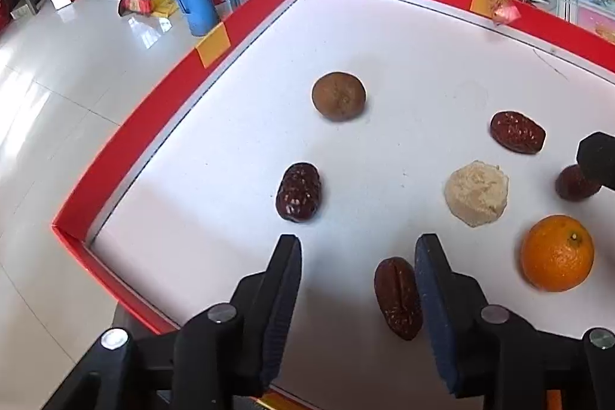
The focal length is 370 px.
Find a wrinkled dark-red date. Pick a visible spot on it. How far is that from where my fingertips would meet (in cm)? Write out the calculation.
Where the fingertips would meet: pixel (355, 249), depth ≈ 13.1 cm
Wrinkled dark-red date: pixel (301, 192), depth ≈ 14.9 cm
Ahead = object depth - fingertip depth = 14.9 - 13.1 = 1.8 cm
Right of the fingertips ≈ -2.2 cm
Down from the fingertips ≈ -1.9 cm
Straight-line distance = √(ahead² + right² + down²) = √(1.8² + (-2.2)² + (-1.9)²) = 3.4 cm
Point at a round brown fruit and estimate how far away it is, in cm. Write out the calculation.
Position in the image: (337, 94)
Edges: (311, 96), (366, 96)
Apparent size = 366 - 311 = 55 px
True size ≈ 2.6 cm
Depth = focal length · true size / apparent size = 370 · 2.6 / 55 = 17.5 cm
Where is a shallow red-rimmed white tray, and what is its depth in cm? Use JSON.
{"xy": [172, 213], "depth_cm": 15.9}
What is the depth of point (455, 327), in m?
0.08
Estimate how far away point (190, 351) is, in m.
0.06
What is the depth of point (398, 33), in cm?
23.4
